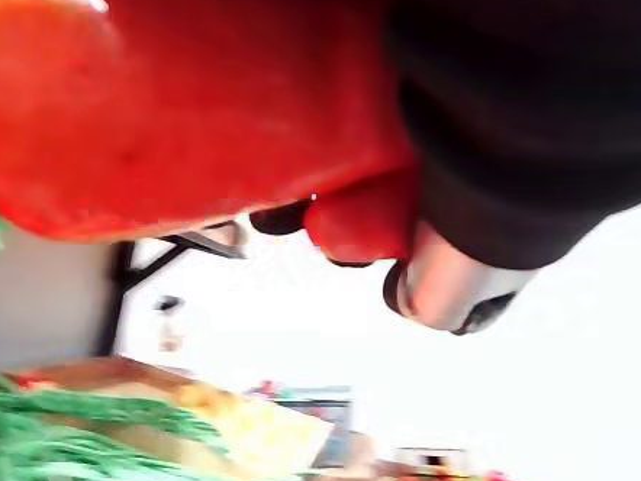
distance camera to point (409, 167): 9.1 cm
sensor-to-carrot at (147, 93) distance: 7.0 cm
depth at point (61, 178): 7.4 cm
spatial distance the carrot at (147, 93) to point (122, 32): 0.9 cm
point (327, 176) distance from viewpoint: 8.4 cm
